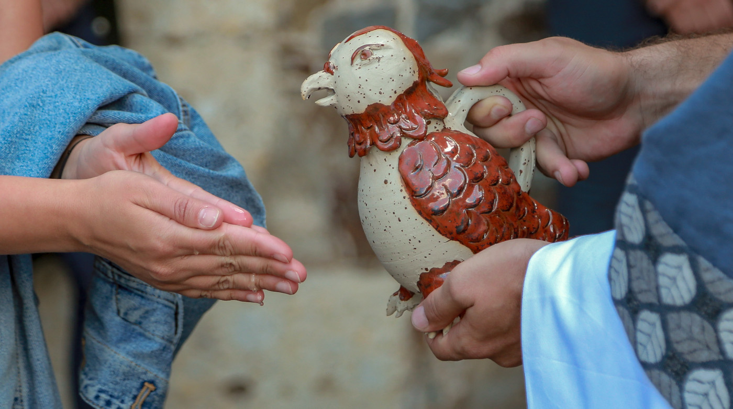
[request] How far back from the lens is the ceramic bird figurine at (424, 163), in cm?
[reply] 48.4
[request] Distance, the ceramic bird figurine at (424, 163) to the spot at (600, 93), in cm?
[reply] 16.8
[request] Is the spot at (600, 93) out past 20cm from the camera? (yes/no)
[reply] Yes.
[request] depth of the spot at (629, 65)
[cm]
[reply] 56.6
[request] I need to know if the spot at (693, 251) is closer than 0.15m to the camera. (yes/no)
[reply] No.
